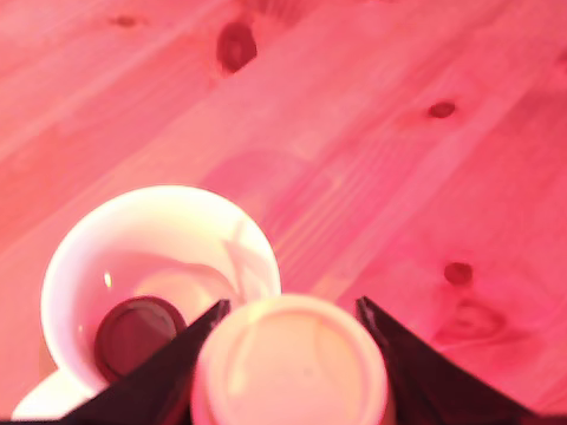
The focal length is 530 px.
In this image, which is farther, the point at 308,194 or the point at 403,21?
the point at 403,21

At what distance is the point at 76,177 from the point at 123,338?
11.6 cm

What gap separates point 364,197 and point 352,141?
38 mm

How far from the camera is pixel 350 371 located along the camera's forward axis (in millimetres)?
87

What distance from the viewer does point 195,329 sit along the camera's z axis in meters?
0.11

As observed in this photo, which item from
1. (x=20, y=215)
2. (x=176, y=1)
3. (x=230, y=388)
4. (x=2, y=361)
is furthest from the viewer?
(x=176, y=1)

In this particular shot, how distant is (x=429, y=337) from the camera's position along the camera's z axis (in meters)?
0.27

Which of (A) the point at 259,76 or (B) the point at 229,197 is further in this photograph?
(A) the point at 259,76

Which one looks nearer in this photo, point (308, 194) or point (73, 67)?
point (308, 194)

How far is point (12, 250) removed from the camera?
267mm

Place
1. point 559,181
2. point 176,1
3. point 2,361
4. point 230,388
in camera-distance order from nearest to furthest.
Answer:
point 230,388
point 2,361
point 559,181
point 176,1

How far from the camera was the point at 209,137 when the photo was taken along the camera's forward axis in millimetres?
306

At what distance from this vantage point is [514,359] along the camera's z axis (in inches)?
10.39

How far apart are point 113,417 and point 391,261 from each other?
0.22 metres

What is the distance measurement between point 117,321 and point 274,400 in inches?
5.69

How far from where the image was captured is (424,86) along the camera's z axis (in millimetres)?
335

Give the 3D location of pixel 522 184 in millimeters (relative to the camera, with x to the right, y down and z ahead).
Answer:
(136, -16, 309)

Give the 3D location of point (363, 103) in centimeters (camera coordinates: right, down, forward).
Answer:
(4.9, -6.7, 32.6)

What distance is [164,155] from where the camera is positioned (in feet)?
0.98

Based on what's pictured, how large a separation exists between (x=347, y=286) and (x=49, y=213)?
0.16 m

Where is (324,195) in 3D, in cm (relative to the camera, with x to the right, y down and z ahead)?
(2.3, -1.0, 29.5)

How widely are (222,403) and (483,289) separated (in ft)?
0.74

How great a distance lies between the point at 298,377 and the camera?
86 mm
